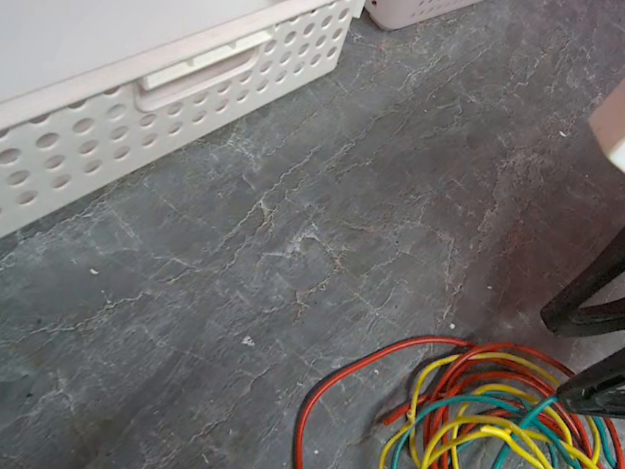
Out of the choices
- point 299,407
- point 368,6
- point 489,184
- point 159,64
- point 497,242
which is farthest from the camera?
point 368,6

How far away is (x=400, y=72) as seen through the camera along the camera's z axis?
1.223ft

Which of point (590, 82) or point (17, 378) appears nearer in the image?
point (17, 378)

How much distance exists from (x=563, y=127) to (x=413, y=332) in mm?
231

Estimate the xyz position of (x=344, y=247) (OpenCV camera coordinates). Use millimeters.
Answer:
(21, 7, 290)

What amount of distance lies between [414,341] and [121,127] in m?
0.18

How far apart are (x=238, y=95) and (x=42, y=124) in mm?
108

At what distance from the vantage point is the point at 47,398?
0.23 m

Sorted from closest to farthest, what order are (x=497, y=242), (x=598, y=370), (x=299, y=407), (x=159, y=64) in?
(x=598, y=370) < (x=159, y=64) < (x=299, y=407) < (x=497, y=242)

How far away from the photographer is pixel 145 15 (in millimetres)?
344

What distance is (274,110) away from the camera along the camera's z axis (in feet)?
1.08

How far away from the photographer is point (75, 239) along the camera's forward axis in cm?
26.6

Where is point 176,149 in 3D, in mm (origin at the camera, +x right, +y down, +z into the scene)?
(-75, -47, 302)

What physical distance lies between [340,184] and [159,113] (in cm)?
10.9

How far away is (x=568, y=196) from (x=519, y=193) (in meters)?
0.04

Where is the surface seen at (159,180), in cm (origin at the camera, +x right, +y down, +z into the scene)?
(-8.1, -2.9, 29.0)

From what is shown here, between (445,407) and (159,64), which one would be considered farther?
(445,407)

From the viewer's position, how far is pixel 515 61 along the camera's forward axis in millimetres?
409

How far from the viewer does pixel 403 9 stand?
0.36m

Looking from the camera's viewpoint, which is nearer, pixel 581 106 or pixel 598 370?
pixel 598 370

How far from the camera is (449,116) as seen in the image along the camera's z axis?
36.0cm

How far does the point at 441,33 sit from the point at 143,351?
32.6 centimetres

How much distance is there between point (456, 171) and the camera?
1.099ft
